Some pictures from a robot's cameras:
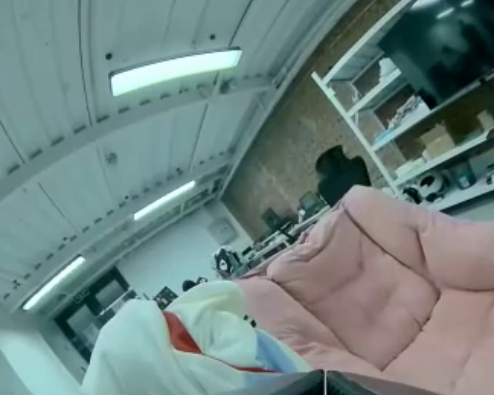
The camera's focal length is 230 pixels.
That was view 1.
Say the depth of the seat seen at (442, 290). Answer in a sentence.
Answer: From the lens, the seat seen at (442, 290) is about 0.48 meters away.
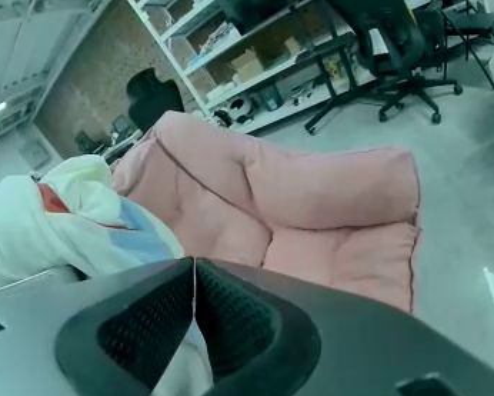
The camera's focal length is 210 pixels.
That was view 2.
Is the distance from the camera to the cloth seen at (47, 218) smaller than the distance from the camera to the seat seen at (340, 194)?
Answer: yes
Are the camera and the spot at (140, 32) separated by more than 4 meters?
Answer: no
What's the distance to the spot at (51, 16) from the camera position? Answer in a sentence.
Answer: The estimated depth of the spot at (51, 16) from the camera is 1.40 meters.
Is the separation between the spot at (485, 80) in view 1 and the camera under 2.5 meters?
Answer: yes
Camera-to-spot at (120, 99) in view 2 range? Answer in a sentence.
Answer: The spot at (120, 99) in view 2 is at a depth of 2.76 meters.
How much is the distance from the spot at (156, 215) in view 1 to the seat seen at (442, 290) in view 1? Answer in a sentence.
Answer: Measured in 3D, the distance from the spot at (156, 215) in view 1 to the seat seen at (442, 290) in view 1 is 4.83 meters.
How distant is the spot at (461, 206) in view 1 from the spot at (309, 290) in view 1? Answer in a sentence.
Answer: The 3D distance between the spot at (309, 290) in view 1 and the spot at (461, 206) in view 1 comes to 2.10 meters.
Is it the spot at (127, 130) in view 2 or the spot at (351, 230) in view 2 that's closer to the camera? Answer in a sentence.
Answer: Between the spot at (127, 130) in view 2 and the spot at (351, 230) in view 2, the one that comes first in depth is the spot at (351, 230) in view 2.
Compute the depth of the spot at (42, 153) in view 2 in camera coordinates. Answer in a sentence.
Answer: The depth of the spot at (42, 153) in view 2 is 3.34 meters.
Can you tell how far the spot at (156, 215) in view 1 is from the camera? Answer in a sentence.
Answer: The distance between the lens and the spot at (156, 215) in view 1 is 4.71 meters.
